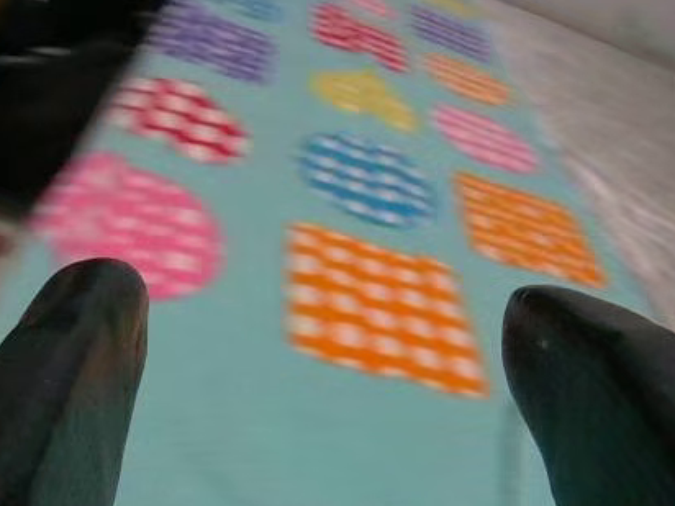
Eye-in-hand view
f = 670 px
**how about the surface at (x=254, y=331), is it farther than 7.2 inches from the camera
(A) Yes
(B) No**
(A)

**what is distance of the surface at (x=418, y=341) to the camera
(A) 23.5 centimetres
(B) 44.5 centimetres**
(B)

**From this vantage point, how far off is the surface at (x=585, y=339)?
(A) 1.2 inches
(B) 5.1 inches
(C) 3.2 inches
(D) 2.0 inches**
(C)

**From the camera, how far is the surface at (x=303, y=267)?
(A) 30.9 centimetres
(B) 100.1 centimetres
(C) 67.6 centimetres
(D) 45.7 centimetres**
(D)

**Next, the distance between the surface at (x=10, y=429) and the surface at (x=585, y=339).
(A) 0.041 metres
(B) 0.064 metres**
(B)

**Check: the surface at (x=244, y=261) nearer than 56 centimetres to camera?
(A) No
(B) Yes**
(B)

